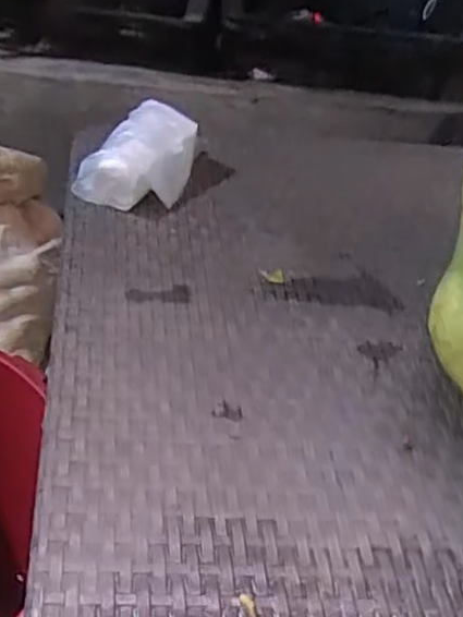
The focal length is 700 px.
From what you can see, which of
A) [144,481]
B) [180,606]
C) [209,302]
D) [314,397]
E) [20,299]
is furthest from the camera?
[20,299]

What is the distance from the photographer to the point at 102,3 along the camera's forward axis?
147.3 cm

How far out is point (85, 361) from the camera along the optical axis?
1.692 feet

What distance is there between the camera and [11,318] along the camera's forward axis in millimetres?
1336

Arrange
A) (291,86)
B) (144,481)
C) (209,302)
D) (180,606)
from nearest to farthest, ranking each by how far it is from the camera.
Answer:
(180,606), (144,481), (209,302), (291,86)

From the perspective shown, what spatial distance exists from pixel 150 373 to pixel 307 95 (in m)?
1.219

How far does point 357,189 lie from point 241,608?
493 mm

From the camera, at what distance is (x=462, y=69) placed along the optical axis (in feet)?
5.245

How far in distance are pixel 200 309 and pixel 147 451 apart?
0.538ft

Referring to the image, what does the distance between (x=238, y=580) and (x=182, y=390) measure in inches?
5.93

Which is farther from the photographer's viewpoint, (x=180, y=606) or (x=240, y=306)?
(x=240, y=306)

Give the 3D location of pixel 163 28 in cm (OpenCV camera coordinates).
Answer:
(-13.7, -54.8, 142.8)

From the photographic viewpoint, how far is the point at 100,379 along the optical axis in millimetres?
503

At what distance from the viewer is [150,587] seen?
1.270 ft

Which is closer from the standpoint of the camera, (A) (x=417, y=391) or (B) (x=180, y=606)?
(B) (x=180, y=606)

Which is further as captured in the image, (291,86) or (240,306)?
(291,86)

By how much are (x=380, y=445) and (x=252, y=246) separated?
0.237 meters

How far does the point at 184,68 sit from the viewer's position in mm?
1583

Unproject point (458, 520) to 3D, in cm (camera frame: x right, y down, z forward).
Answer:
(14.4, 13.7, 46.0)

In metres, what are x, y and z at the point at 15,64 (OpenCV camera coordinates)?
(-0.479, -0.537, 1.560)

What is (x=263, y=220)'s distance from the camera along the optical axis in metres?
0.705

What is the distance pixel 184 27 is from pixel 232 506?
4.006 feet

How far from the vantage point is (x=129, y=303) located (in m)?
0.576
